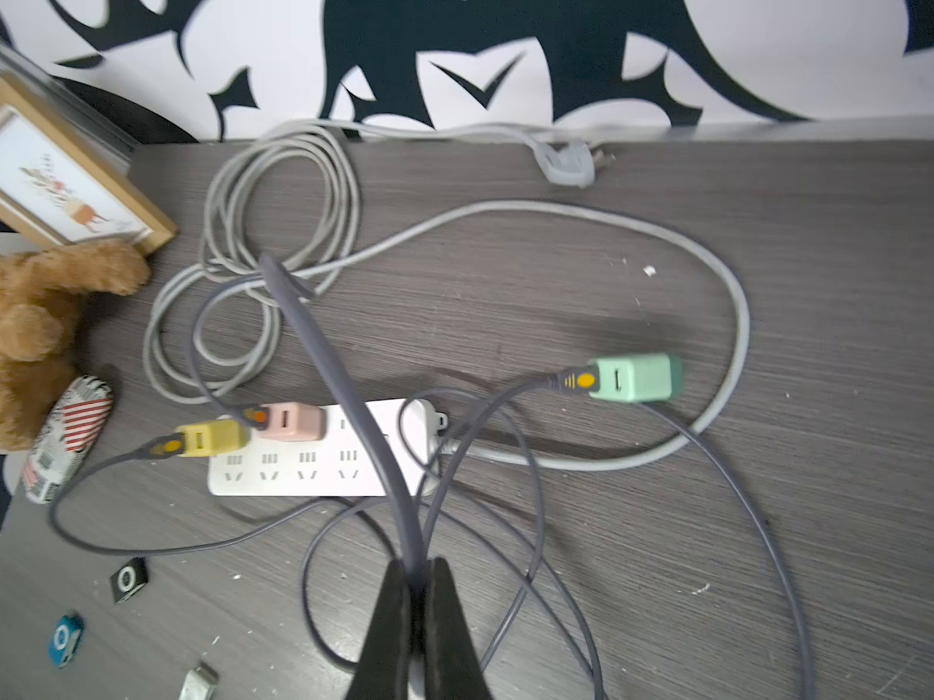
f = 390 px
The span of the striped can along its longest direction is 16.2 centimeters.
The width across the striped can works out to 6.2 centimeters.
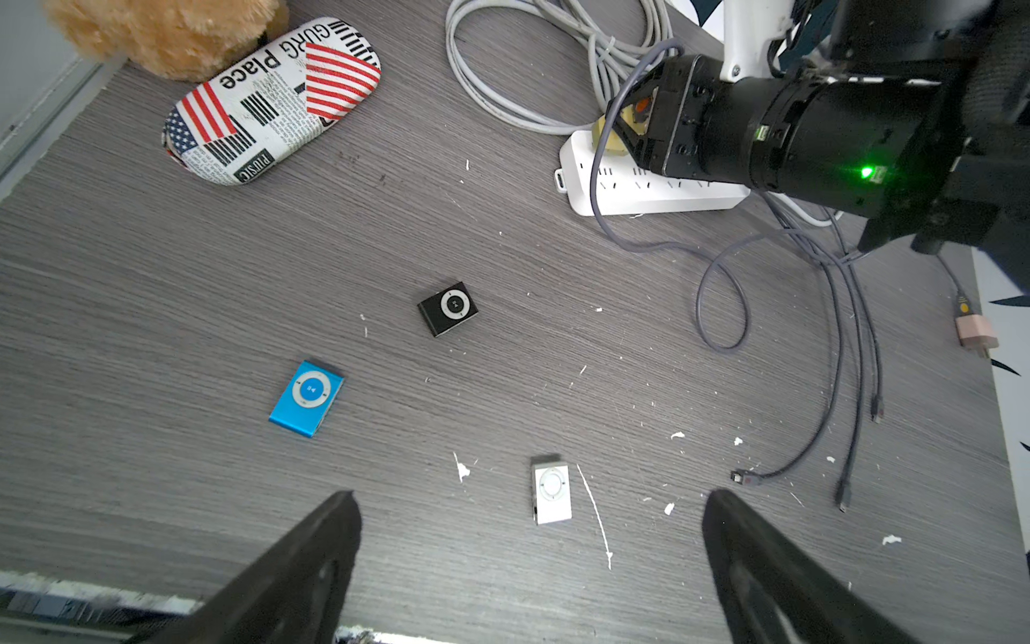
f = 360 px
The span of the flag-print case along its longest direction is 16.1 centimeters.
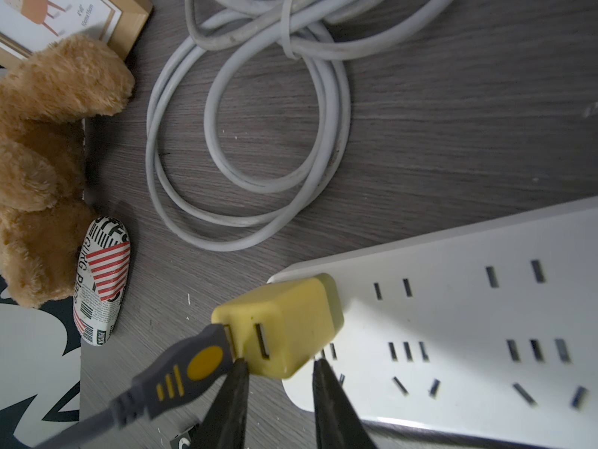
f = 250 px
The span of the painted stone along its longest direction is 15.2 centimeters.
